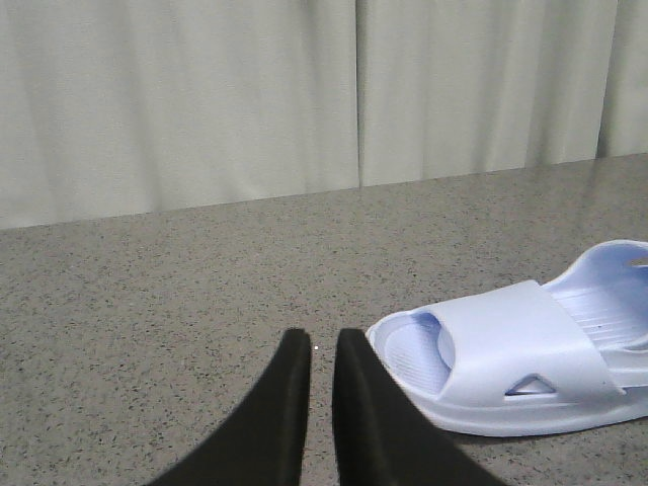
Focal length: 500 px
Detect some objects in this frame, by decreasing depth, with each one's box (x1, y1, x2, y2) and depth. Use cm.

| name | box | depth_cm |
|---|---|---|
| white curtain | [0, 0, 648, 228] | 52.6 |
| white plastic slipper | [367, 240, 648, 436] | 27.8 |

